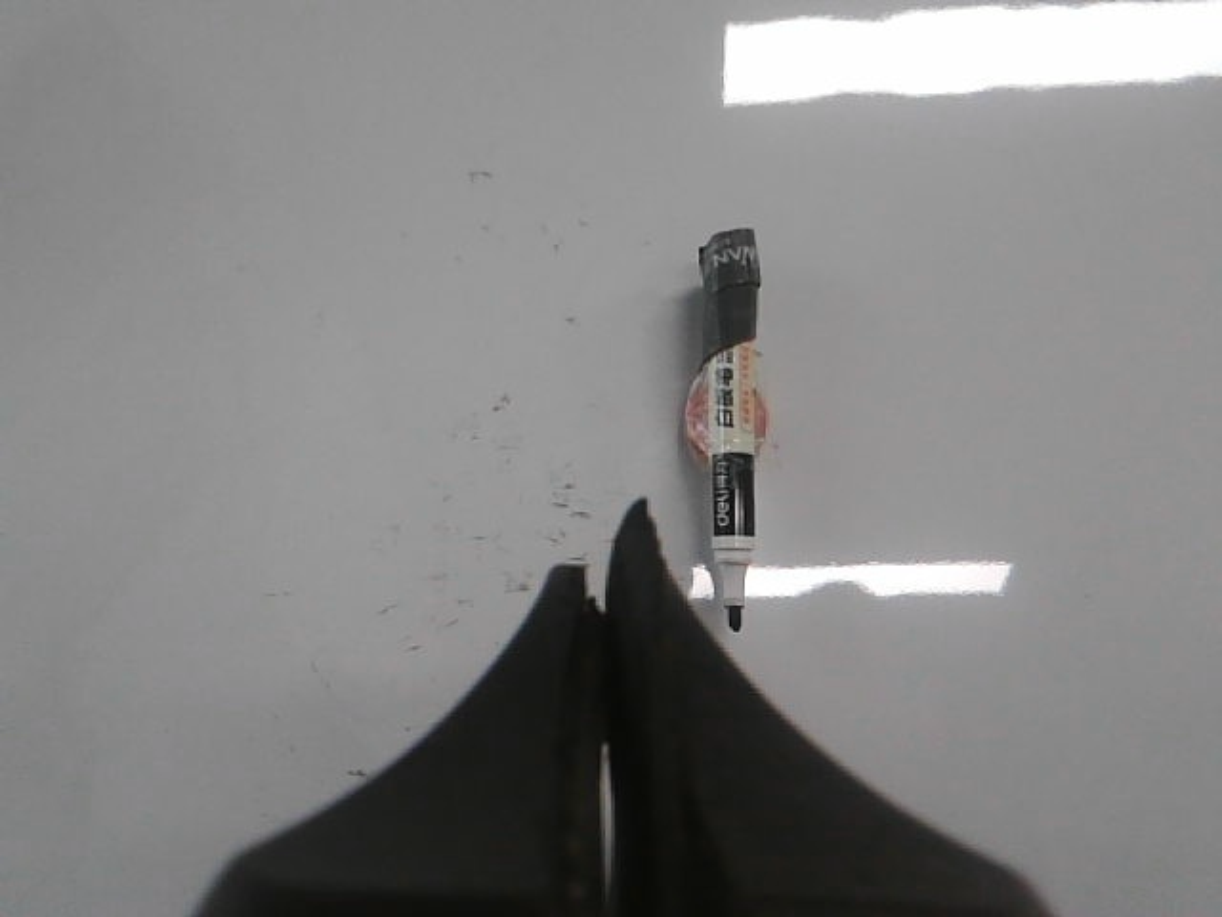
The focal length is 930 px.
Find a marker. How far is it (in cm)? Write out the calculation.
Location: (736, 419)
Opposite edges: (722, 234), (738, 629)
Span in pixels = sqrt((738 - 722)^2 + (629 - 234)^2) = 395 px
Physical span ≈ 13.7 cm
Distance from the camera = focal length * physical span / span in pixels = 930 * 13.7 / 395 = 32.3 cm
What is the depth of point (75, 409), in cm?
34.9
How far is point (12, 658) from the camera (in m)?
0.33
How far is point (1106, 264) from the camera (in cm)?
35.3
